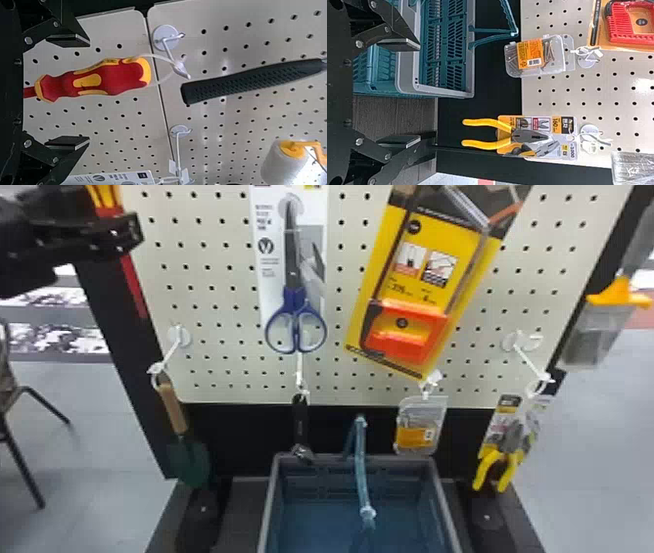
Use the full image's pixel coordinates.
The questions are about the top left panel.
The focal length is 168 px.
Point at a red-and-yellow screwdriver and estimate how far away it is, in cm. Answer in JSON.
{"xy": [112, 80], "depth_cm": 13.7}
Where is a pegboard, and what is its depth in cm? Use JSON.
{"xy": [215, 127], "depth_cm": 31.2}
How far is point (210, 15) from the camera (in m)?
0.21
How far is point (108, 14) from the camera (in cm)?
20.1
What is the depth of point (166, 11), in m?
0.20
